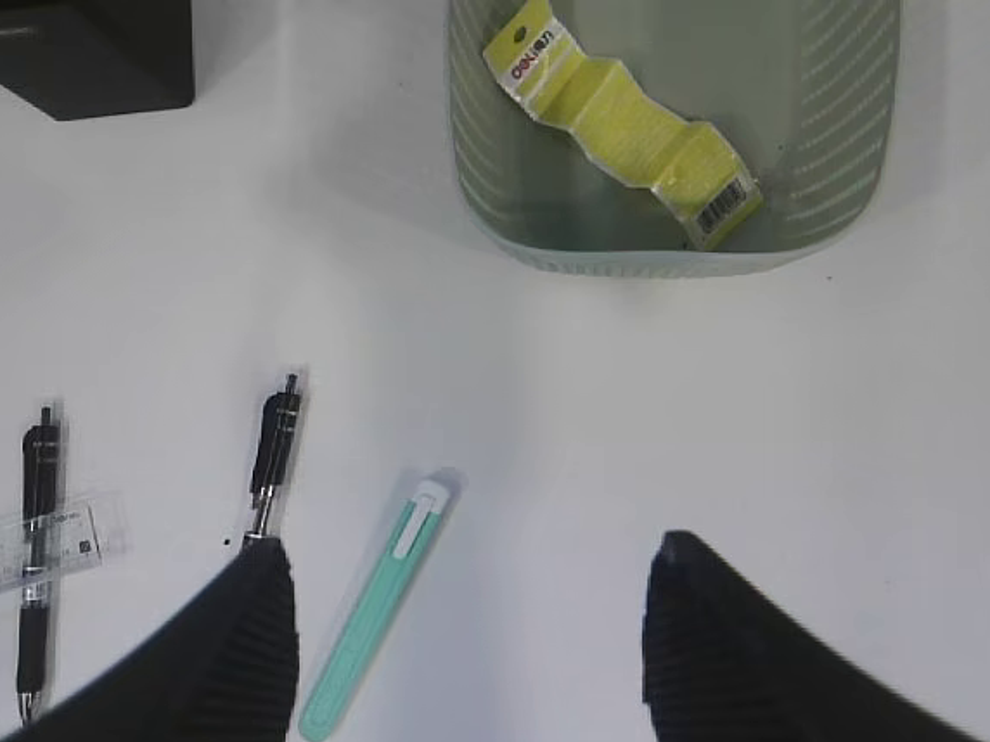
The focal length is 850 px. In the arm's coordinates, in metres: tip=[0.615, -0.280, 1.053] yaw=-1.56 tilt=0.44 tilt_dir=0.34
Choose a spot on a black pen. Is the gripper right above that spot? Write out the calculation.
Black pen: at (44, 436)
Where the gripper would land: (542, 429)
Offset right in the picture ~ -0.235 m
Offset up in the picture ~ -0.002 m
Picture right, in the arm's axes = (cos(yaw), sin(yaw)) = (cos(-1.56), sin(-1.56)) = (0.011, -1.000)
Picture up, in the arm's axes = (-sin(yaw), cos(yaw)) = (1.000, 0.011)
Move = offset right * picture right + offset up * picture up = -0.235 * (0.011, -1.000) + (-0.002) * (1.000, 0.011) = (-0.005, 0.235) m
Goal = tip + move = (0.615, -0.280) + (-0.005, 0.235) = (0.610, -0.045) m
Length of the move = sqrt((-0.005)**2 + 0.235**2) = 0.235 m
Lined up (within 0.02 m)? 0.235 >= 0.02, so no
